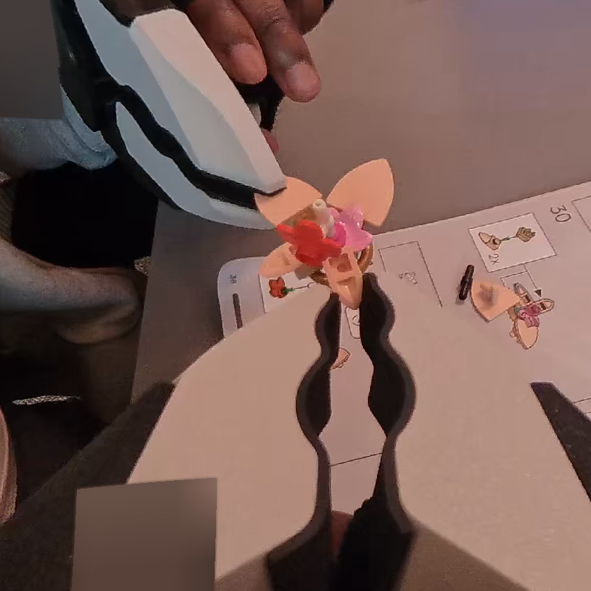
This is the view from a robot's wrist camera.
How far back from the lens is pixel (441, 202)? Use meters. 0.256 m
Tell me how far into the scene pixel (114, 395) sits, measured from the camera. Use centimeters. 36.8 cm
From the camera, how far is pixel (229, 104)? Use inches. 6.0 in
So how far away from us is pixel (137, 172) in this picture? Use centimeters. 23.4 cm
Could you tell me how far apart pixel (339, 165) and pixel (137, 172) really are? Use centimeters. 10.1 cm
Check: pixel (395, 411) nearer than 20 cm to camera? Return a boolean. True
